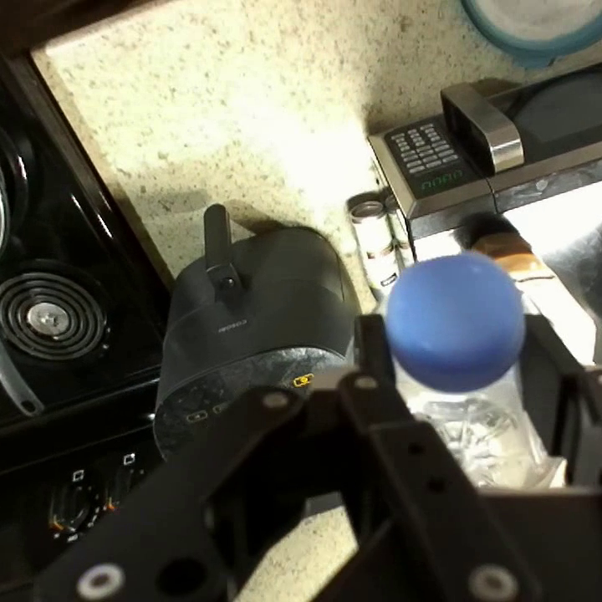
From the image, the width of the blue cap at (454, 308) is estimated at 0.033 m.
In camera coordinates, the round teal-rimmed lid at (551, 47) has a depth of 0.800 m.
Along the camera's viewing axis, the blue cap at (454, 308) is 0.145 m out.
